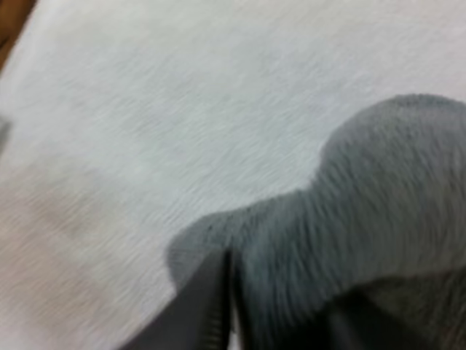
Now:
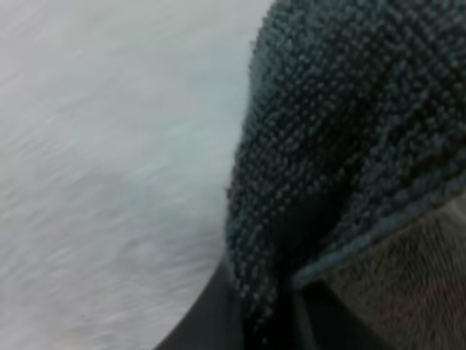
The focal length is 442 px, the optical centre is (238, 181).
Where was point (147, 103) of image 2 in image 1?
[247, 171]
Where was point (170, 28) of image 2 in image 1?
[258, 109]
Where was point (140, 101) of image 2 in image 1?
[242, 170]
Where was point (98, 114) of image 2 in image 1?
[213, 186]
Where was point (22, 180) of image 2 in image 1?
[167, 244]
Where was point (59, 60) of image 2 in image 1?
[184, 151]
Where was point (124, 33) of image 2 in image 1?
[225, 121]
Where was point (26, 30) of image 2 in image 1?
[160, 133]
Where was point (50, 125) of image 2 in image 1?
[182, 200]
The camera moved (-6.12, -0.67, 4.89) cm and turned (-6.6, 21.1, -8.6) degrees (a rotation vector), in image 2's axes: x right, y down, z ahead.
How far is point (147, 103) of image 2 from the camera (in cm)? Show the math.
Same point in image 1: (247, 171)
Lens distortion: small
With the camera's turn undone = (247, 171) rotated by (6.6, -21.1, 8.6) degrees = (83, 106)
Parallax in x = 83 - 147 = -64 px
Pixels from centre = 83 - 238 = -155 px
Depth = (focal length * move right - pixels from centre * move ahead) / parallax = (442 * (-6.12) - (-155) * 4.89) / (-64) = (-2705.04 - (-757.95)) / (-64) = -1947.09 / (-64) = 30.4 cm
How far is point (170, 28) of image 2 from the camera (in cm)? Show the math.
Same point in image 1: (258, 109)
Lens distortion: small
With the camera's turn undone = (258, 109) rotated by (6.6, -21.1, 8.6) degrees = (105, 41)
Parallax in x = 105 - 170 = -65 px
Pixels from centre = 105 - 238 = -133 px
Depth = (focal length * move right - pixels from centre * move ahead) / parallax = (442 * (-6.12) - (-133) * 4.89) / (-65) = (-2705.04 - (-650.37)) / (-65) = -2054.67 / (-65) = 31.6 cm
